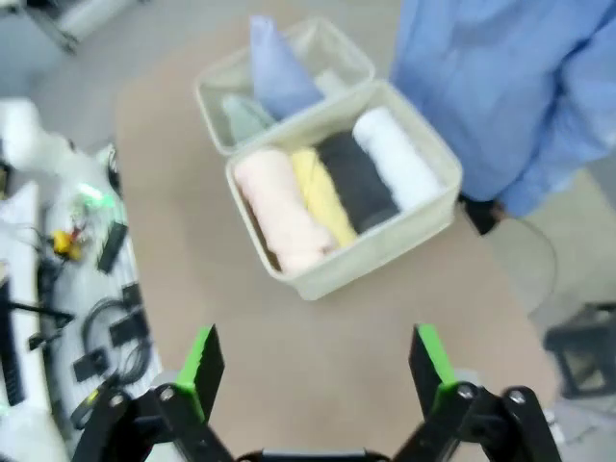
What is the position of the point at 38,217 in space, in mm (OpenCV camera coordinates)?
(-959, -76, 979)

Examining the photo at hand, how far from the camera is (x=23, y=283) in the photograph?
2.781 feet

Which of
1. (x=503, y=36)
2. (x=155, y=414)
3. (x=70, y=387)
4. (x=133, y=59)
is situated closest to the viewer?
(x=155, y=414)

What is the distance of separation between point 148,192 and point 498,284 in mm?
709

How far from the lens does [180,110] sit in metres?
0.777

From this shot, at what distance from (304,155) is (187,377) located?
47.5cm

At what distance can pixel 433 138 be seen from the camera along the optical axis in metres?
0.444

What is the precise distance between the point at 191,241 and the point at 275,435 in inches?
15.11

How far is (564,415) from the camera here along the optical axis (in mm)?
1044

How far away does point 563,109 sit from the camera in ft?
1.366

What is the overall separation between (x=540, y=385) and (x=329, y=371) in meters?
0.335

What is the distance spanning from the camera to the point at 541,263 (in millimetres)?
1296

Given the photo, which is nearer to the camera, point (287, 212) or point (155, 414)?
point (155, 414)

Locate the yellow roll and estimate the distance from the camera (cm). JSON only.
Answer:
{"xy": [317, 194], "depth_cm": 51.9}

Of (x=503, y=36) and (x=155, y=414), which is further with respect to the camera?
(x=503, y=36)

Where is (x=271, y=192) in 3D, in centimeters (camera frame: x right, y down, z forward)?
(-5.1, -6.2, 47.6)

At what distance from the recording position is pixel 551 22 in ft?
1.016

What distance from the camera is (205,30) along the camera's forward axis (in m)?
2.330
